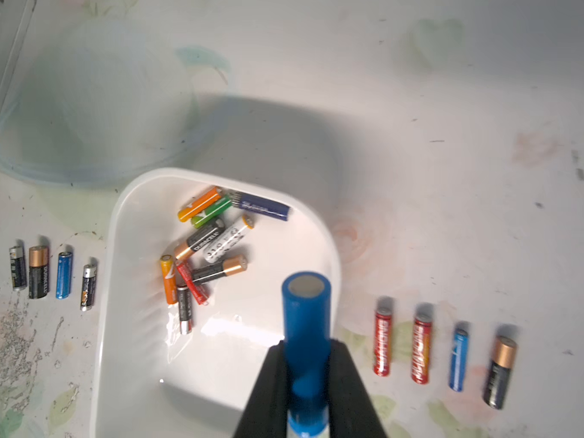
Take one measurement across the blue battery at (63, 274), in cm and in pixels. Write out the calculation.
True size ≈ 4.7 cm
Edge pixels: (62, 298), (65, 251)
Apparent size = sqrt((65 - 62)^2 + (298 - 251)^2) = 47 px
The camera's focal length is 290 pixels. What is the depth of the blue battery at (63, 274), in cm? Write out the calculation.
Depth = focal length * true size / apparent size = 290 * 4.7 / 47 = 29.0 cm
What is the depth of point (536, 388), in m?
0.222
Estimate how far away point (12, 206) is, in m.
0.307
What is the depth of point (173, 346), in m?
0.277
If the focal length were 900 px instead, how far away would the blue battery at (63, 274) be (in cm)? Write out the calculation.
Depth = focal length * true size / apparent size = 900 * 4.7 / 47 = 90.0 cm
